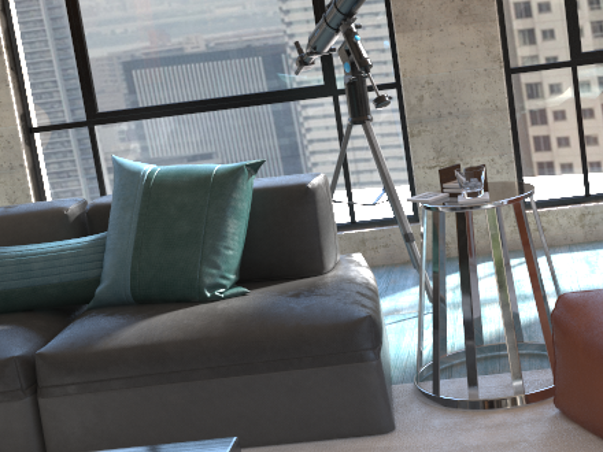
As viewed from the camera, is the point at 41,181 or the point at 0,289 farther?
the point at 41,181

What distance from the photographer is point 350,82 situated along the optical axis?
481cm

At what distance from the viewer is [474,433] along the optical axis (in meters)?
3.42

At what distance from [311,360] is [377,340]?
20 centimetres

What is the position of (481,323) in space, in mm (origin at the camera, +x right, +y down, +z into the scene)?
(605, 329, 4051)

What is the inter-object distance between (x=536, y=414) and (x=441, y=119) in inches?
86.5

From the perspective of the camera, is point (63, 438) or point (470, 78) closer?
point (63, 438)

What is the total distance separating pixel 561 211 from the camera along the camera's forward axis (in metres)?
5.43

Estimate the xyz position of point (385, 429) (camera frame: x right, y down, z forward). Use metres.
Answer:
(0.25, 0.59, 3.52)

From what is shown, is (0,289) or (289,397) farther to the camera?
(0,289)

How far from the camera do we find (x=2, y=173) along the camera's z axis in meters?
5.81

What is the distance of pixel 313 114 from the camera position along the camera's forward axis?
18.3 ft

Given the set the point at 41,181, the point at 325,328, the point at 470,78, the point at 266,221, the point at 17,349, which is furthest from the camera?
the point at 41,181

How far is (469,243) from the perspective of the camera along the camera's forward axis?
3.95 metres

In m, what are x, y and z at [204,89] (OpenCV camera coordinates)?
(-0.44, -0.63, 5.64)

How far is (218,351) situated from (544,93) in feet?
8.08

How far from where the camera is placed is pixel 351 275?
13.1 feet

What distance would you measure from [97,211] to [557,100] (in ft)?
7.41

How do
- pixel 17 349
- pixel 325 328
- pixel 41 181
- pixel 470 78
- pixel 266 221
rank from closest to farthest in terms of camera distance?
1. pixel 325 328
2. pixel 17 349
3. pixel 266 221
4. pixel 470 78
5. pixel 41 181

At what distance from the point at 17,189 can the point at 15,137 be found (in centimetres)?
24

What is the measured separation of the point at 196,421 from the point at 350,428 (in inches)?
17.7

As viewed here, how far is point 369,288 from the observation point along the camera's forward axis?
153 inches

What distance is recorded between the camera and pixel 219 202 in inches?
152
